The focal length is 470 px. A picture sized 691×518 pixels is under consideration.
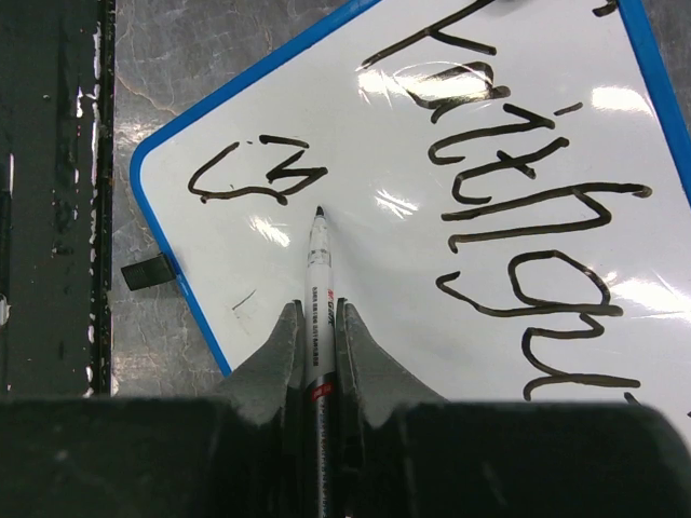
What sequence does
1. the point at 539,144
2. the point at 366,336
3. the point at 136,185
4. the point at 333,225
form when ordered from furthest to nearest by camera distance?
the point at 136,185 > the point at 333,225 > the point at 539,144 > the point at 366,336

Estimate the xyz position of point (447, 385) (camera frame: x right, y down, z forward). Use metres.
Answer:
(0.042, 0.053, 0.196)

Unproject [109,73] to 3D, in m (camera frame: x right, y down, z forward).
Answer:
(-0.125, -0.098, 0.243)

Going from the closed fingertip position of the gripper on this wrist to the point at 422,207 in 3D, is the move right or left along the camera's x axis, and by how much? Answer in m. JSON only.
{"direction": "right", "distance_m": 0.036}

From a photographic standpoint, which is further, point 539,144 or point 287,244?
point 287,244

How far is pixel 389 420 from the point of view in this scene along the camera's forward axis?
0.033 m

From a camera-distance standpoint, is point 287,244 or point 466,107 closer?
point 466,107

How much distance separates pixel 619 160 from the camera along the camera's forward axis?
15.4 centimetres

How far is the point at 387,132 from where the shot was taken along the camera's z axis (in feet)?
0.579

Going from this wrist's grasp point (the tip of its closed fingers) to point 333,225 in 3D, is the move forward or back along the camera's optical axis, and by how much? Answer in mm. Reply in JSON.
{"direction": "forward", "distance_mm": 44}

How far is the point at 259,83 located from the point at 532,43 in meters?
0.102

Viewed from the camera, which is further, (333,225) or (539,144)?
(333,225)

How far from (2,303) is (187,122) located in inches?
5.27

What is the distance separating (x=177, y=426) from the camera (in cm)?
3.2

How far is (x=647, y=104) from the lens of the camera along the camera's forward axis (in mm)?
148

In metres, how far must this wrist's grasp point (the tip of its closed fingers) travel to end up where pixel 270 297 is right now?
0.070

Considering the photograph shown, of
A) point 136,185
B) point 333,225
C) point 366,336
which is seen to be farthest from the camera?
point 136,185

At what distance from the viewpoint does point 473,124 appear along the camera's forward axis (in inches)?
6.52

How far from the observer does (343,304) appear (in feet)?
0.443

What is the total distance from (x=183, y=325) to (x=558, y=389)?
18.6 cm

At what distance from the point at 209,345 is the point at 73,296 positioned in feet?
0.252

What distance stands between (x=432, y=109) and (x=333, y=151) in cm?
4.1

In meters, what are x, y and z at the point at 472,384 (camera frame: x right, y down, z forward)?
(0.052, 0.051, 0.192)

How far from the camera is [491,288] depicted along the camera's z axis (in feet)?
0.587

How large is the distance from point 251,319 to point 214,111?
0.096 m

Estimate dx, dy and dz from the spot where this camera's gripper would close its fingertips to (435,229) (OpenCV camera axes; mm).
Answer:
(41, -29, 31)

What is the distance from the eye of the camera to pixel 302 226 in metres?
0.199
